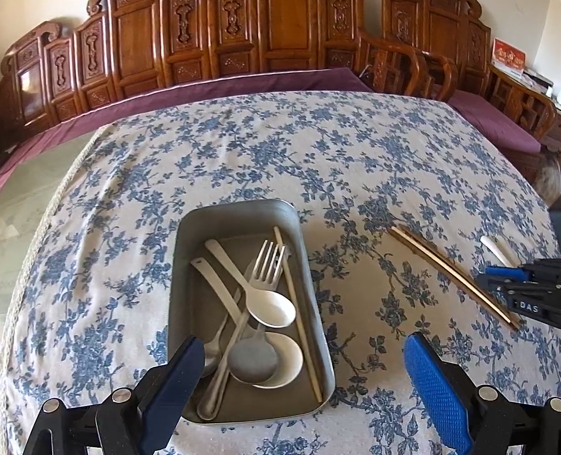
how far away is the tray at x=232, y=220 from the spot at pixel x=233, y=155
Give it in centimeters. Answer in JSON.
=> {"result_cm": 18.3}
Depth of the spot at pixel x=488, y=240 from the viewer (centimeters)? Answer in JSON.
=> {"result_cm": 31.0}
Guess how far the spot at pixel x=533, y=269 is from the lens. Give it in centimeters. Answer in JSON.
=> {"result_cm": 21.6}
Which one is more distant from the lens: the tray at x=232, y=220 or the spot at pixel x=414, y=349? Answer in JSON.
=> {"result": "tray at x=232, y=220"}
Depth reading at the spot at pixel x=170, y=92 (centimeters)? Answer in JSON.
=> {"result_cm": 105.1}
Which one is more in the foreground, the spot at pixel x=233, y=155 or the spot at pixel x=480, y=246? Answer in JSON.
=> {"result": "spot at pixel x=480, y=246"}
